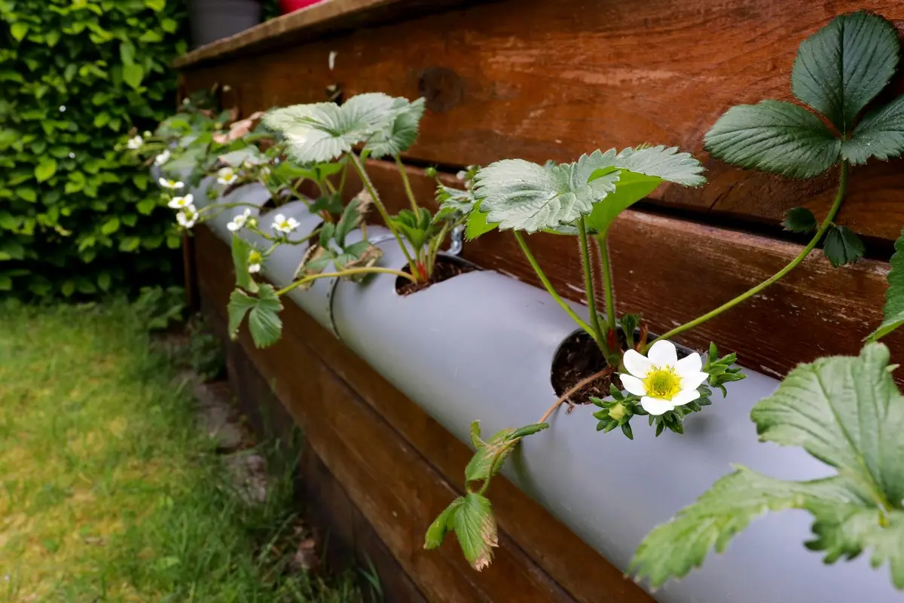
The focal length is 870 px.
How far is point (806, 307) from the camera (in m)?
0.320
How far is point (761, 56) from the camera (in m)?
0.321
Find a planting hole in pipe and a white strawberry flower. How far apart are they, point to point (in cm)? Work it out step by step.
Planting hole in pipe: at (587, 364), depth ≈ 34.9 cm
White strawberry flower: at (663, 377), depth ≈ 27.9 cm
Offset across the image ≈ 1.3 cm
Depth offset = 34.9 - 27.9 = 7.0 cm
Straight-line distance = √(offset across the image² + depth offset²) = √(1.3² + 7.0²) = 7.1 cm
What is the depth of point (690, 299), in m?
0.366
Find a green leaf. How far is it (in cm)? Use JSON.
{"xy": [719, 521], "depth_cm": 19.9}
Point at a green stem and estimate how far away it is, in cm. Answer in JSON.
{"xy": [777, 275], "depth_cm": 30.0}
